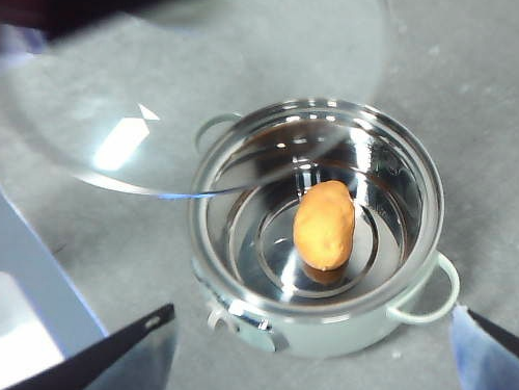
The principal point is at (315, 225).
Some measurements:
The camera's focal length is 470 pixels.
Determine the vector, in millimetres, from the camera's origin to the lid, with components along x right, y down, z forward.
(-194, -210, 688)
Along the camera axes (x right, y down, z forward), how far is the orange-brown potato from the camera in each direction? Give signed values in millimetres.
(8, 0, 449)
